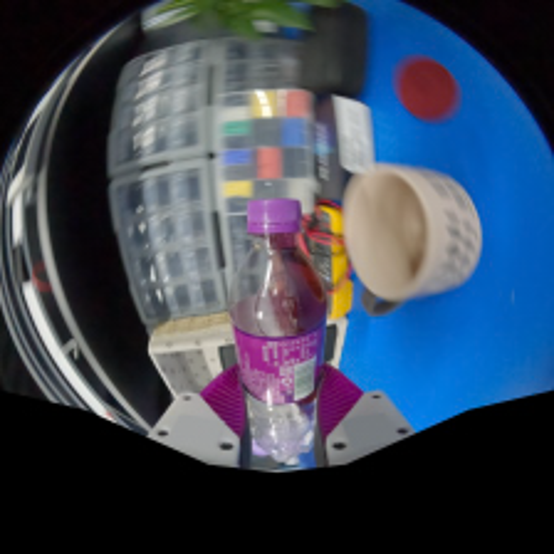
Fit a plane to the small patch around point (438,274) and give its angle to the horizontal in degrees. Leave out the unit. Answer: 84
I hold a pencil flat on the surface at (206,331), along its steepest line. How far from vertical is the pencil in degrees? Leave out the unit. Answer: 0
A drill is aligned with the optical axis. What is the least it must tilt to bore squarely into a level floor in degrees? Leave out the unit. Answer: 77
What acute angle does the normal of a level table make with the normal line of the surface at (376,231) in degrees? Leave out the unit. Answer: 87
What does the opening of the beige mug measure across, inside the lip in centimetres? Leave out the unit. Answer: 9
